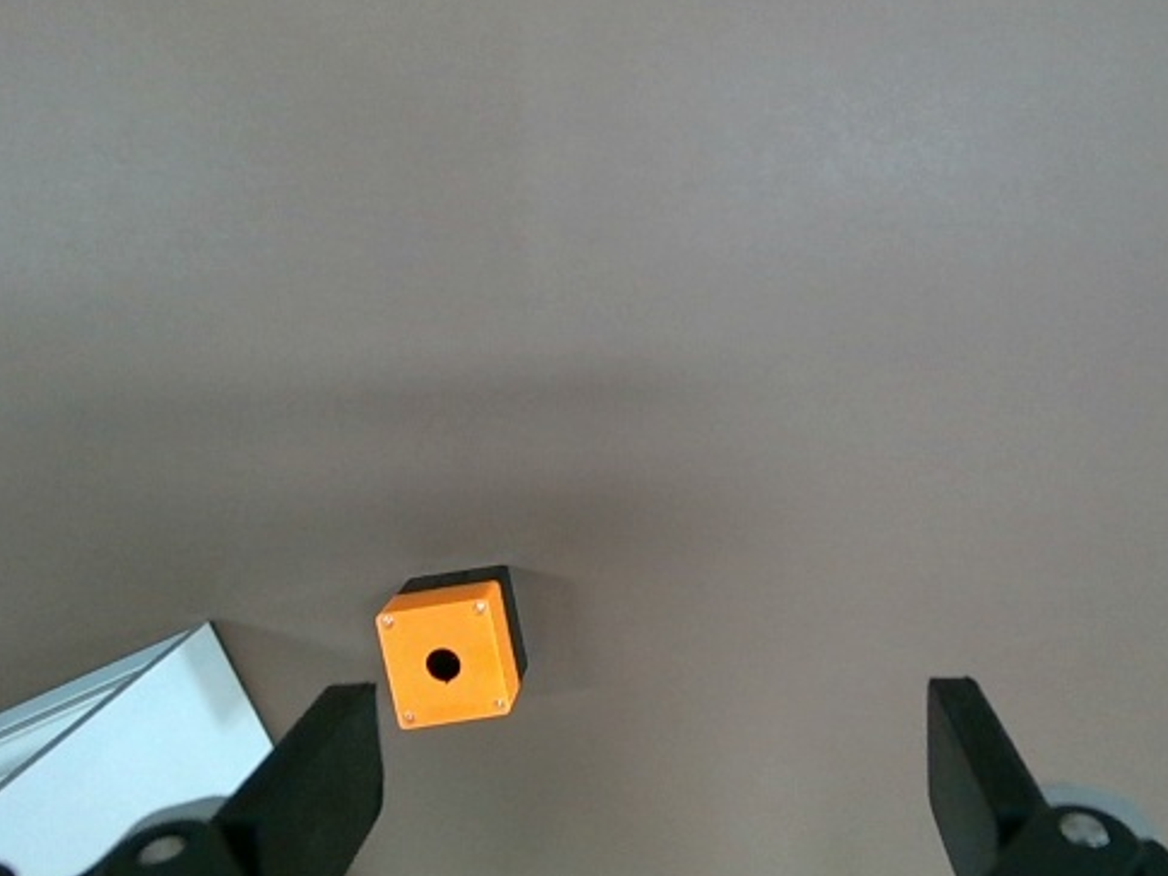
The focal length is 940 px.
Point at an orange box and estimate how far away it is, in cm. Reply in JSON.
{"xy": [451, 636], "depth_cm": 58.2}
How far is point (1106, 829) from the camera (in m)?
0.10
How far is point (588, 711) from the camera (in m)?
0.66
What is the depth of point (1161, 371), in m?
0.62
